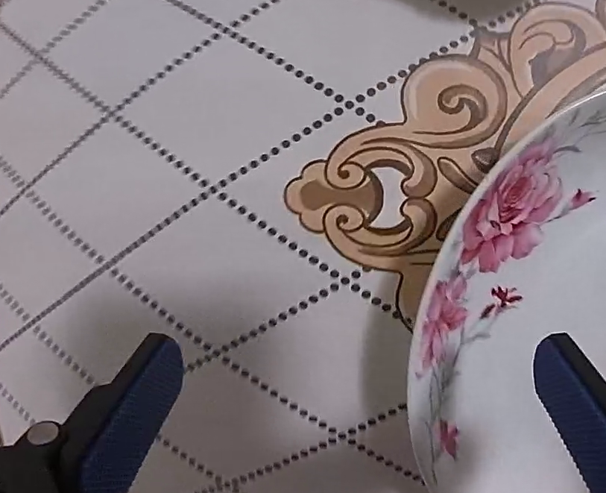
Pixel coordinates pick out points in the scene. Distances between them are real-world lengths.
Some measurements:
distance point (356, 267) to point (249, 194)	4.8 centimeters
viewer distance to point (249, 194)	17.1 centimeters
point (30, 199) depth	18.7 centimeters
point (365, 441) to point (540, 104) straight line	15.1 centimeters
